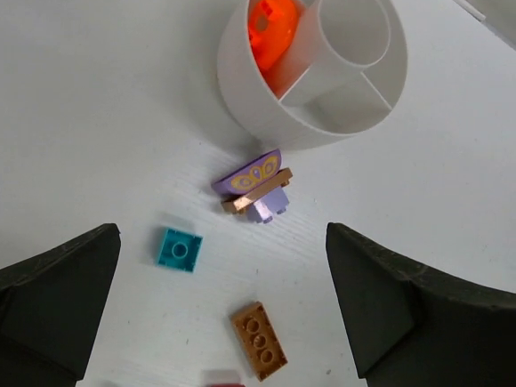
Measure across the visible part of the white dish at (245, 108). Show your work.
Real size: about 16.1 cm
Opposite edges: (217, 62), (407, 62)
Size in the image = 407 - 217 = 190 px
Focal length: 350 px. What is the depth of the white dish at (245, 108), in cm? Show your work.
Distance = focal length * real size / size in the image = 350 * 16.1 / 190 = 29.7 cm
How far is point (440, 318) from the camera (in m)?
0.067
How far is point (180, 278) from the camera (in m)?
0.306
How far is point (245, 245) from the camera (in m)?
0.329
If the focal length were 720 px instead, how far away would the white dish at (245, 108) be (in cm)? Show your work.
Distance = focal length * real size / size in the image = 720 * 16.1 / 190 = 61.0 cm
